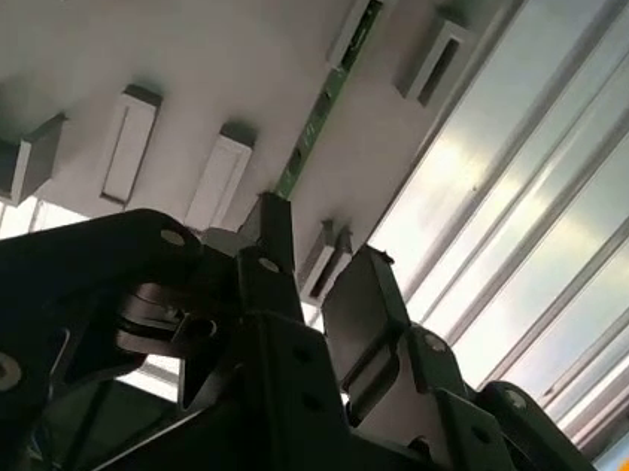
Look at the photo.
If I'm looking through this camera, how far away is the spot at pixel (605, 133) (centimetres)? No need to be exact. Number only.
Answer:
29
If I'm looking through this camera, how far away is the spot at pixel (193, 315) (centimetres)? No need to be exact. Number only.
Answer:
11
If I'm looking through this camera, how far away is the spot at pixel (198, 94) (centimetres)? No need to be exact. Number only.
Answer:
28
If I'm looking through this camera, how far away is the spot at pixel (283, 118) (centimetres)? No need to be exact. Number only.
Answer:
28
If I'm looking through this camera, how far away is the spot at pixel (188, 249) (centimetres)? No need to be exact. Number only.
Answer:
11
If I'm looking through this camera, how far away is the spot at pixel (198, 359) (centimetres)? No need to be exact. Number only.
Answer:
11
